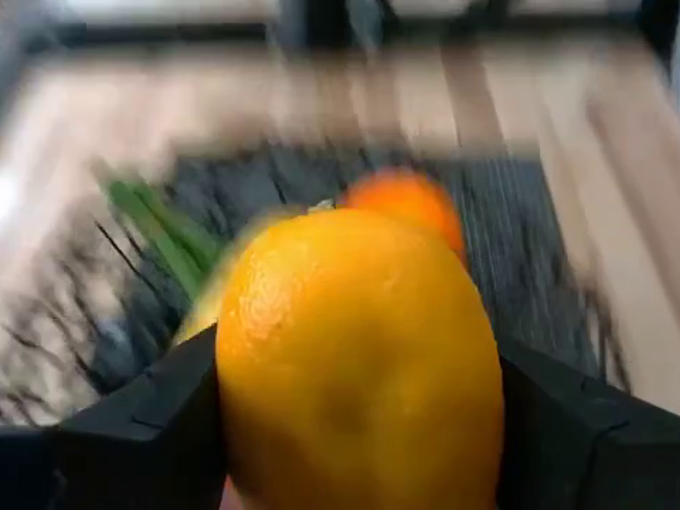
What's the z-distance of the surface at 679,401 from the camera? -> Roughly 12.6 inches
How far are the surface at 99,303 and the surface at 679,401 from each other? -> Roughly 17.1 inches
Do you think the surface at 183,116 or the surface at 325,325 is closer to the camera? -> The surface at 325,325
